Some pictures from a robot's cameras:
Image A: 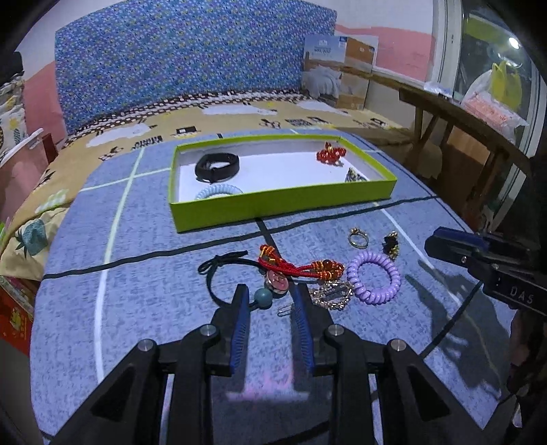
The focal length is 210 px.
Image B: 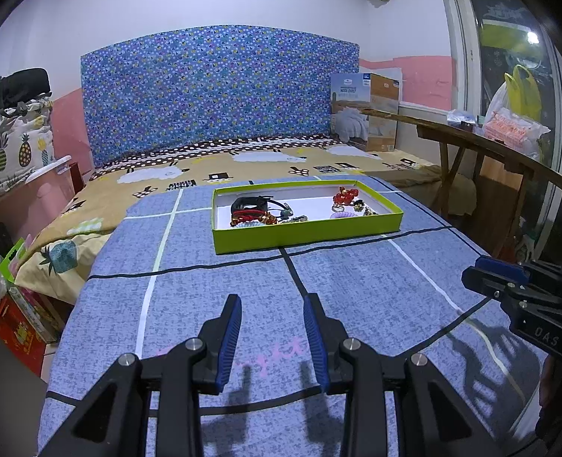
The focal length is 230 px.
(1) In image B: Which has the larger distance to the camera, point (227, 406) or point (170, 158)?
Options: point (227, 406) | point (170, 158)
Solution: point (170, 158)
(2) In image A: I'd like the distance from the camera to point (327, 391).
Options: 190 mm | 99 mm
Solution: 99 mm
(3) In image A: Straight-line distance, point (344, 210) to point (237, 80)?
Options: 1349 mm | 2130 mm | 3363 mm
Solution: 1349 mm
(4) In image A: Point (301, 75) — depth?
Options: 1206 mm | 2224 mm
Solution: 1206 mm
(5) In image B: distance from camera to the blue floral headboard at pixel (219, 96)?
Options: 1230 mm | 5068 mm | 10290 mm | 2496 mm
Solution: 1230 mm
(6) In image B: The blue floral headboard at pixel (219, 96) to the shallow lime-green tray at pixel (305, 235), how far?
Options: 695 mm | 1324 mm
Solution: 1324 mm
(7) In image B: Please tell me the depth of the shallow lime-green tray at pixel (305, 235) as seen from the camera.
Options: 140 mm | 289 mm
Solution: 289 mm
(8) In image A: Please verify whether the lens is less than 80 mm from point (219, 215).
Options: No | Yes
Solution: No
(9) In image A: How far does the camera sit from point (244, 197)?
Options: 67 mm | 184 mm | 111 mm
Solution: 184 mm
